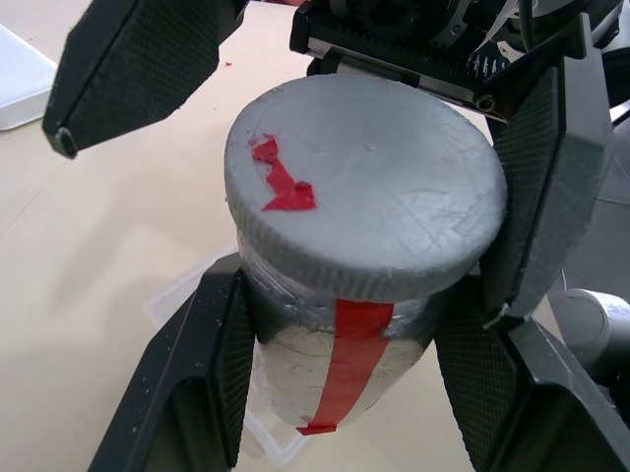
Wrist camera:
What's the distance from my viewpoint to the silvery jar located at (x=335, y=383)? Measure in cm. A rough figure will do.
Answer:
8
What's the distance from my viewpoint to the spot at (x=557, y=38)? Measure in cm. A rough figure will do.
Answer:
8
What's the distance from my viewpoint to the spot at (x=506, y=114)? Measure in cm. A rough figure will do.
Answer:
10
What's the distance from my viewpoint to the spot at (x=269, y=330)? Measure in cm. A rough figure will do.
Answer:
8
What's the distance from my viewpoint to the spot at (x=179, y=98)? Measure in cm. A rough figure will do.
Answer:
8
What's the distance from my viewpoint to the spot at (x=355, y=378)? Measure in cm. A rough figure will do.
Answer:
8
